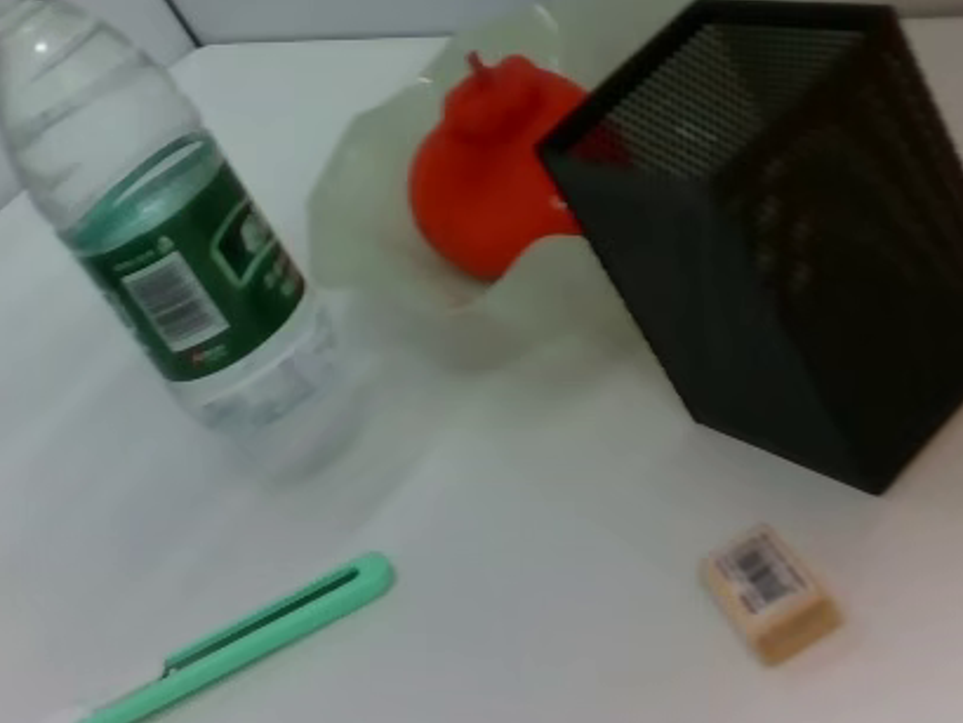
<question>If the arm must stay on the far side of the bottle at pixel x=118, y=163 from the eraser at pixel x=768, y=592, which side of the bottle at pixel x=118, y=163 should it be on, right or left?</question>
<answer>left</answer>
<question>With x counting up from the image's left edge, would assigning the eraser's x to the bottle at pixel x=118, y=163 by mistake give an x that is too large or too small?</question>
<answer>too large</answer>
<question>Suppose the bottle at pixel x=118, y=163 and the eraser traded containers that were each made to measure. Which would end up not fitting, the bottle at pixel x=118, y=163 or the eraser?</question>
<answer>the bottle</answer>
